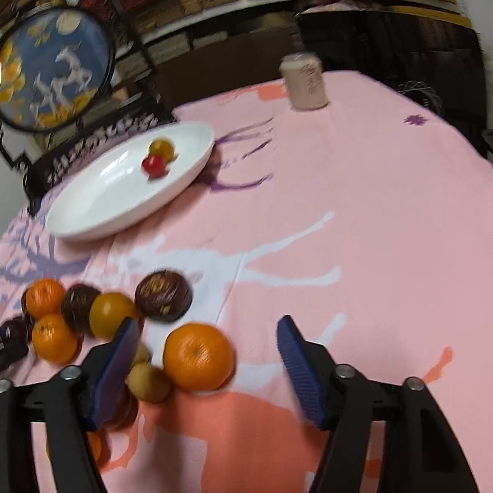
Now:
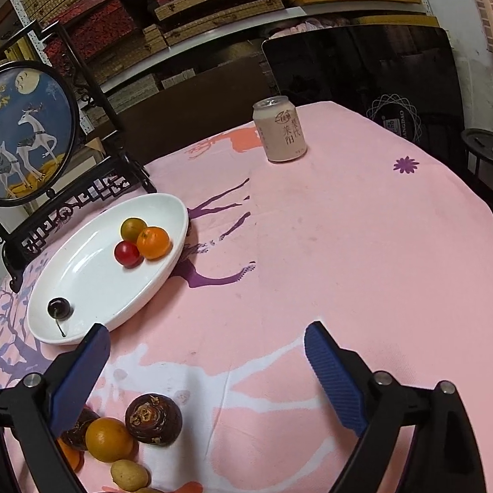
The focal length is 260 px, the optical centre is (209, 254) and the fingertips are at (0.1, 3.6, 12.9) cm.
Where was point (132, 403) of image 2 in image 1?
[145, 278]
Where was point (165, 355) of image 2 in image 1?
[182, 243]
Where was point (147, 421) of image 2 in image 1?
[158, 291]
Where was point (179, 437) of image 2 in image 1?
[188, 312]
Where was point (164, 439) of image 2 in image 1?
[173, 310]
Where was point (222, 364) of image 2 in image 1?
[237, 247]
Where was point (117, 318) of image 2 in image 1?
[137, 209]
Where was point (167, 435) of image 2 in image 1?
[176, 307]
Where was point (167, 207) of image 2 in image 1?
[194, 132]
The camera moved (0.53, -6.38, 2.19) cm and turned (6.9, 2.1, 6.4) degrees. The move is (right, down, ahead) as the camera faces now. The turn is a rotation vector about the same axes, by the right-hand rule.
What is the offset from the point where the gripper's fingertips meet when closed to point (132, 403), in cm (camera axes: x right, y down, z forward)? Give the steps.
Same point in image 1: (145, 278)
Lens distortion: too large to triangulate
Depth ≈ 16.0 cm
Right of the camera ≈ -5.5 cm
Down from the camera ≈ 10.8 cm
From the fingertips = (right, down, depth) − fingertips = (-5.5, 10.8, 16.0) − (0.1, 3.6, 12.9) = (-5.6, 7.2, 3.1) cm
Between the fingers? no
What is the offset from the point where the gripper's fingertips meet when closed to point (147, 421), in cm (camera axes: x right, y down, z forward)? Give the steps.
Same point in image 1: (158, 291)
Lens distortion: too large to triangulate
Depth ≈ 14.5 cm
Right of the camera ≈ -4.1 cm
Down from the camera ≈ 11.3 cm
From the fingertips = (right, down, depth) − fingertips = (-4.1, 11.3, 14.5) − (0.1, 3.6, 12.9) = (-4.2, 7.7, 1.6) cm
Between the fingers? no
